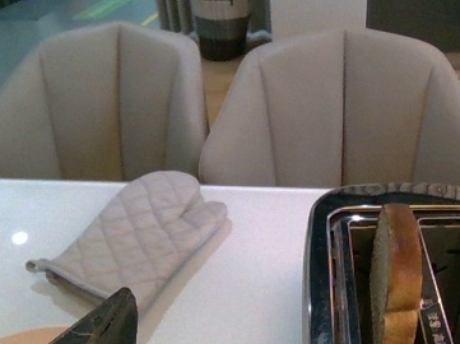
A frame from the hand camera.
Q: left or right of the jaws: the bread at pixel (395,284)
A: right
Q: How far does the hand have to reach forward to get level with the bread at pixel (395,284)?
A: about 14.4 cm
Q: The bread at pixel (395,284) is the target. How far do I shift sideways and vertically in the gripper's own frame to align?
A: right: 4.3 cm, down: 11.5 cm
